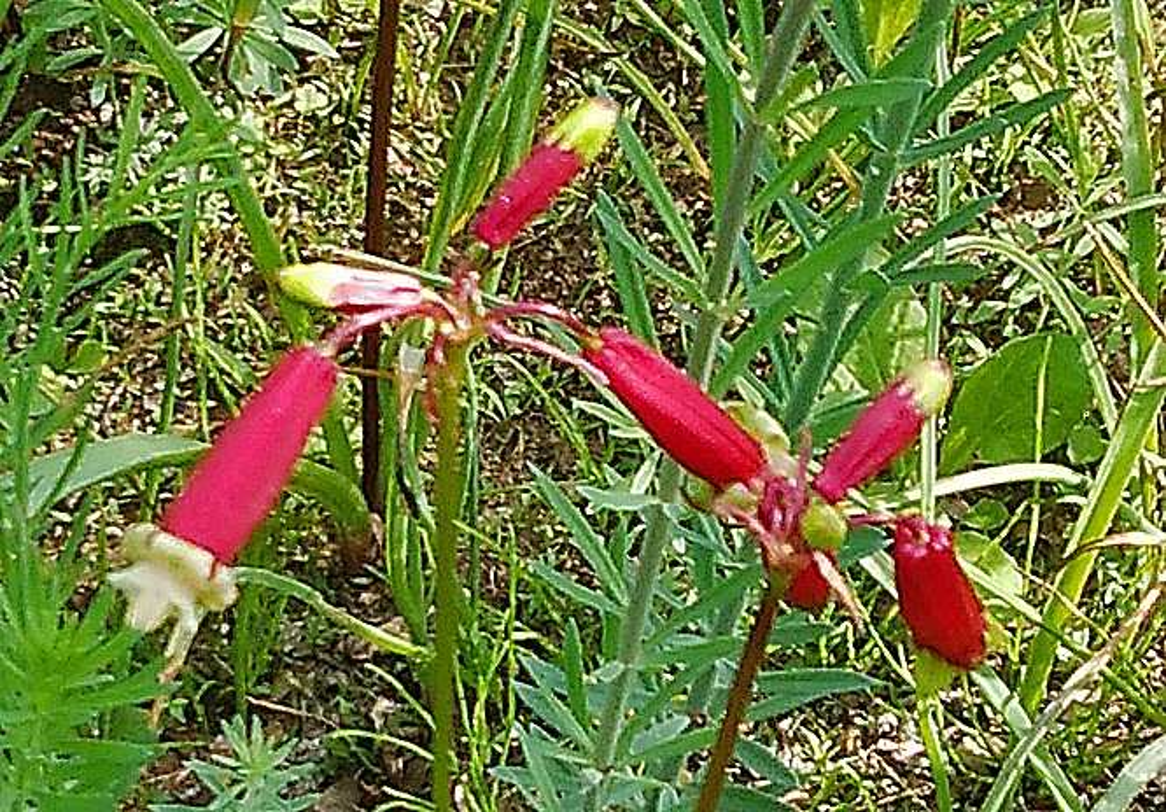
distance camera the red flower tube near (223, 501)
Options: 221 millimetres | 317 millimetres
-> 221 millimetres
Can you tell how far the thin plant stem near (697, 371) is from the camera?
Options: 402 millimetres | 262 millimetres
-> 262 millimetres
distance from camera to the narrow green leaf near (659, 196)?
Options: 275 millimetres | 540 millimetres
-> 275 millimetres
